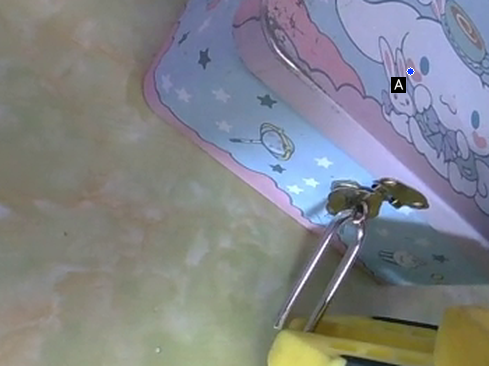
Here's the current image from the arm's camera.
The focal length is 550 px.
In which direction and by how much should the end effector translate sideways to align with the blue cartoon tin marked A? Right: 0.072 meters
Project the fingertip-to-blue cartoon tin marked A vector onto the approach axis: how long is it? About 0.114 meters
